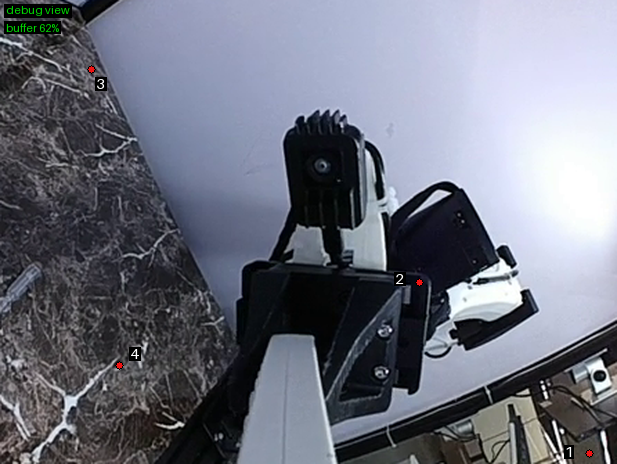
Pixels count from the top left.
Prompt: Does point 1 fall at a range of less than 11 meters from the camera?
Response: Yes

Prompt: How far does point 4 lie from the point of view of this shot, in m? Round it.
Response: 0.48

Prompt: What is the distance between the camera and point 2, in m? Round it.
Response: 0.24

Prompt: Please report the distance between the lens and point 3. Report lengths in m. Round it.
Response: 0.71

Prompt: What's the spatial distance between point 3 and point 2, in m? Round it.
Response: 0.70

